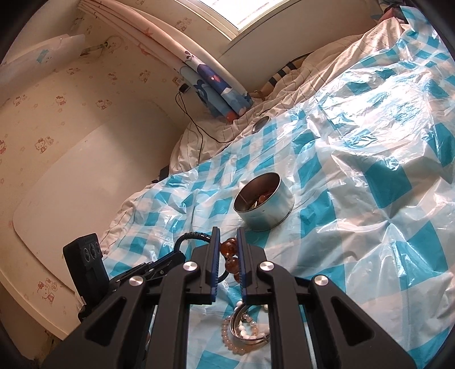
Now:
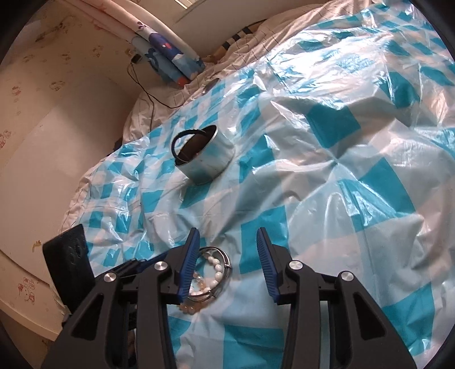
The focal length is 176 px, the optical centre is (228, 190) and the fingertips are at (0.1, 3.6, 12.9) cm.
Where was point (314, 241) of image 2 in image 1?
[367, 299]
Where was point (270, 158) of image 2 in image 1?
[331, 216]
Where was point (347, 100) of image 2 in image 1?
[402, 160]
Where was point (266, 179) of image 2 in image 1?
[329, 238]
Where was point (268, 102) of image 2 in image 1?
[328, 155]
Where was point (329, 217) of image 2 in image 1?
[382, 277]
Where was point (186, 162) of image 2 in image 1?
[247, 210]
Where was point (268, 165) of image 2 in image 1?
[331, 224]
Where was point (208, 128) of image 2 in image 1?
[269, 176]
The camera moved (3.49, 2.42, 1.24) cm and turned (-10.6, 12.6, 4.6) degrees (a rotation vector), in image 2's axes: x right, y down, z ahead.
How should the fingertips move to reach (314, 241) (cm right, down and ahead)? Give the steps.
In image 1: (367, 299)
Lens distortion: too large to triangulate
Estimated depth ~ 11.4 cm
Right of the camera ~ 6.3 cm
Down from the camera ~ 3.7 cm
Offset = (right, down, depth) - fingertips = (6.3, 3.7, 11.4) - (0.1, 3.6, 12.9) = (6.2, 0.1, -1.5) cm
Between the fingers? no
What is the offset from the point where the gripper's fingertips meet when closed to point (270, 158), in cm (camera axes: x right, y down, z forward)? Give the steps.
In image 1: (331, 216)
Lens distortion: too large to triangulate
Estimated depth ~ 19.6 cm
Right of the camera ~ 4.8 cm
Down from the camera ~ -3.7 cm
Offset = (right, down, depth) - fingertips = (4.8, -3.7, 19.6) - (0.1, 3.6, 12.9) = (4.7, -7.3, 6.7) cm
Between the fingers? no
